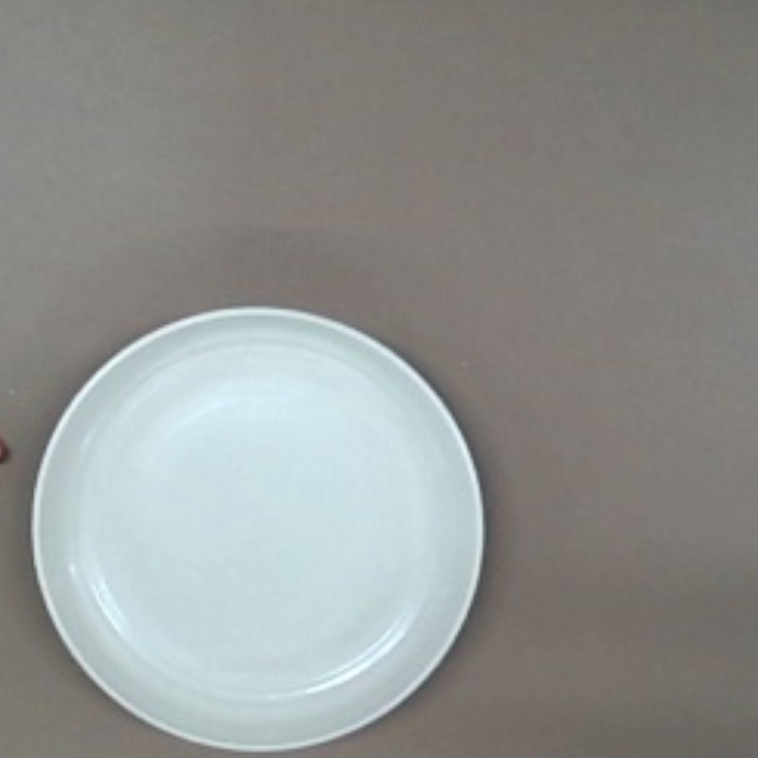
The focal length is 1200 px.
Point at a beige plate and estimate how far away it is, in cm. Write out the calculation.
Pixel: (261, 527)
Endpoints: (32, 530), (484, 530)
Size in the image = 484 - 32 = 452 px
True size ≈ 20.2 cm
Distance = focal length · true size / size in the image = 1200 · 20.2 / 452 = 53.6 cm
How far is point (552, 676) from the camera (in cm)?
56.4
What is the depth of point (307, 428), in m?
0.541
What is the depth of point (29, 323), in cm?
54.8
